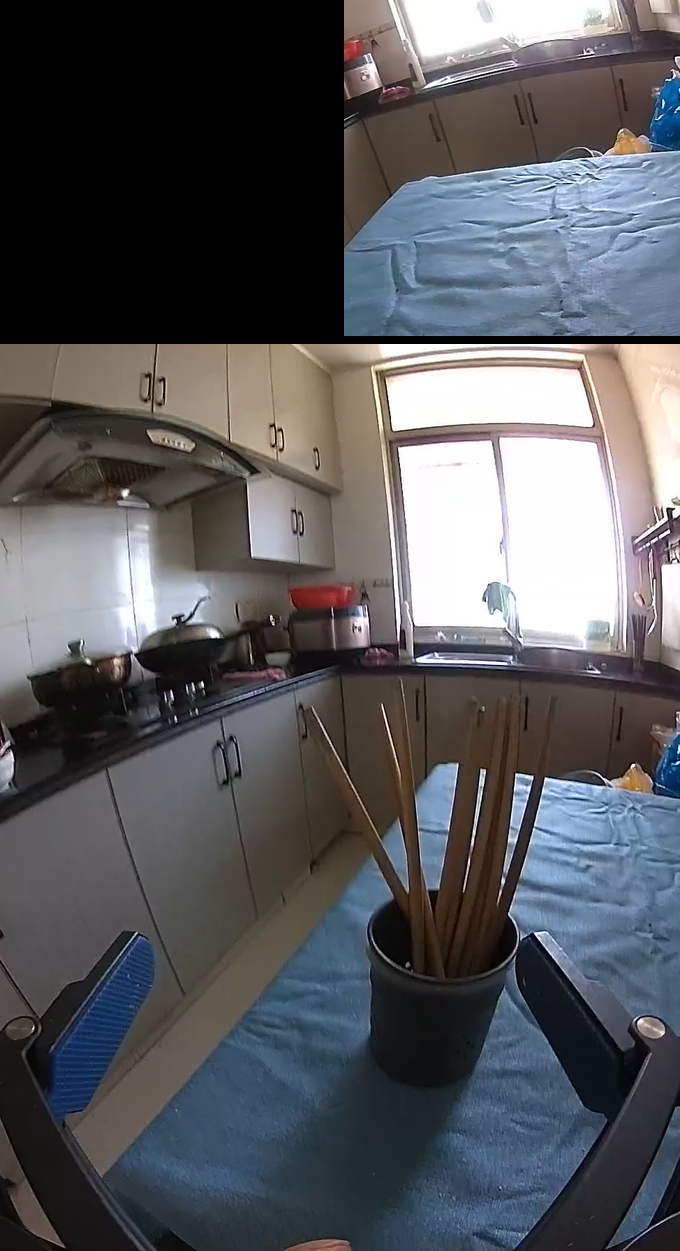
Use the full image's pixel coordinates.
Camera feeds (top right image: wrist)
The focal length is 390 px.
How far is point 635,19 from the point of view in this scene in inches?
70.47

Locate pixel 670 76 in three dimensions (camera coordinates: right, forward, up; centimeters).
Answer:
(62.5, 142.3, 38.1)

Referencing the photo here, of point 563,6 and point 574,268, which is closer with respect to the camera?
point 574,268

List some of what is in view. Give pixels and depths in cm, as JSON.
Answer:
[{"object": "cloth", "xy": [606, 295], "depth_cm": 32.4}]

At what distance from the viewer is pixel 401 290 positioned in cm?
38.5

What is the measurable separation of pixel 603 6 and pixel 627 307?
194.7 centimetres

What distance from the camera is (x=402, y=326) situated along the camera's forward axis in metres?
0.33

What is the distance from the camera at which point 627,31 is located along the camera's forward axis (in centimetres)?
184.8

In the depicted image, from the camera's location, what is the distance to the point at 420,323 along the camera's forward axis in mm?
326

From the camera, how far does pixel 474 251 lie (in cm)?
43.4

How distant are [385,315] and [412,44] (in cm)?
204.6

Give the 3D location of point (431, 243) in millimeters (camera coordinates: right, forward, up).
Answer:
(-100, 470, -93)

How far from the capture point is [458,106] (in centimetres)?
161.1

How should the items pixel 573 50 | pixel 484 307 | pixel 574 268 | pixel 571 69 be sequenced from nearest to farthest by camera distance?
pixel 484 307
pixel 574 268
pixel 571 69
pixel 573 50

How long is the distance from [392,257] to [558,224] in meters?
0.21

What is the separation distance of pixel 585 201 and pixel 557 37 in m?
1.72

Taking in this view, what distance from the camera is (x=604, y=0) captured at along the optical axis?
192.2cm

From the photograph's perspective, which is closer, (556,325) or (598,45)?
(556,325)
